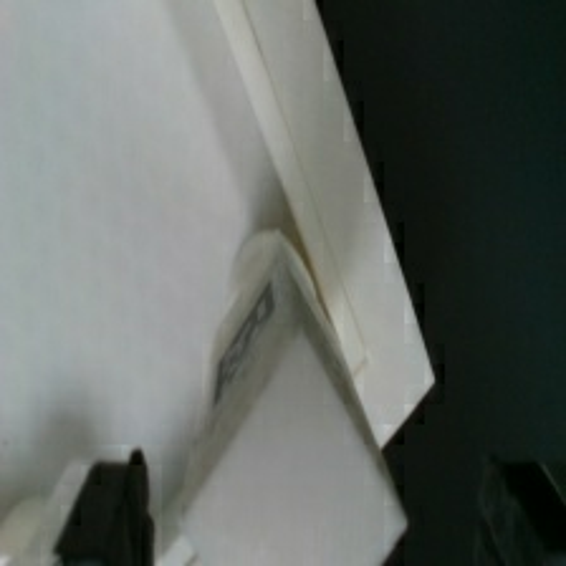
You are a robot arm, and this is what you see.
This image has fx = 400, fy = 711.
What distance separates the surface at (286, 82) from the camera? roughly 5.3 inches
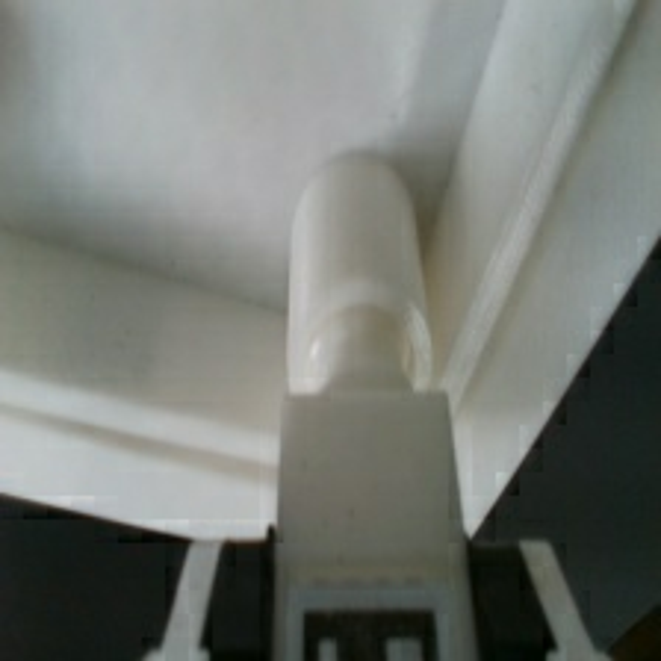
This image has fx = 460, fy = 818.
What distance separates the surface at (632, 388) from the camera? roughly 6.3 inches
